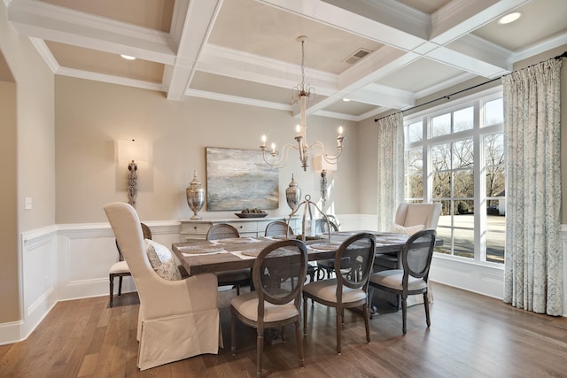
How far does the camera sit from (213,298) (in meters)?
2.41

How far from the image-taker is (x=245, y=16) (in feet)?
9.03

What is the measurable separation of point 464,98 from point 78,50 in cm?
496

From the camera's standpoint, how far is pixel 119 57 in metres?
3.49

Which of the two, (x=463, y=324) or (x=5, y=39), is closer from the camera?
(x=5, y=39)

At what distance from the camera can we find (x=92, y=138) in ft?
12.8

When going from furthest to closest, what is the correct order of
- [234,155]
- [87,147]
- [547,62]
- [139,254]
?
[234,155] > [87,147] > [547,62] > [139,254]

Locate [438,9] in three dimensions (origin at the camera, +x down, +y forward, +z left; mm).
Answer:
(-1648, 2688, -1425)

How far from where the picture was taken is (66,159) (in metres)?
3.77

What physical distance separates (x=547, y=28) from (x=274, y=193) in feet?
12.8

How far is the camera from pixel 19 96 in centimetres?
270

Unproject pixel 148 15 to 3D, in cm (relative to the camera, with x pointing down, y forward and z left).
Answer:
(-162, 273, 126)

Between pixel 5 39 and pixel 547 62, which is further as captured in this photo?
pixel 547 62

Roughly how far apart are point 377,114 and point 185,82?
354cm

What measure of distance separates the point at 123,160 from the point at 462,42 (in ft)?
14.3

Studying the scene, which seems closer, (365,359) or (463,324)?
(365,359)

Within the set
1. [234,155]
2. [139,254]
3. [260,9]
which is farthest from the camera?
[234,155]

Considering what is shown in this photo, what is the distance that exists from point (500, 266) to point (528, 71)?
7.79 feet

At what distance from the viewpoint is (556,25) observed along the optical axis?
9.64ft

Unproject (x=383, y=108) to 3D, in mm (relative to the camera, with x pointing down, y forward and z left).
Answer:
(-1472, 5355, -1820)

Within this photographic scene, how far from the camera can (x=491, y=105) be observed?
3971mm

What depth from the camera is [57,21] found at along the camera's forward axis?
2.68 metres

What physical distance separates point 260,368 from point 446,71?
4.18 meters
